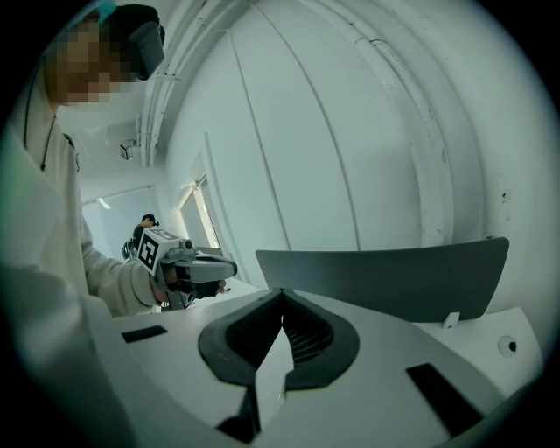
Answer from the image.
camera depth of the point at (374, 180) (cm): 35.5
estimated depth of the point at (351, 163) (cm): 38.4
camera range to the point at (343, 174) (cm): 41.0
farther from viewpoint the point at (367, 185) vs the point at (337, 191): point at (337, 191)
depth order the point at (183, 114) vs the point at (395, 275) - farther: point at (183, 114)
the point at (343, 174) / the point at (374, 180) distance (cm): 10.2
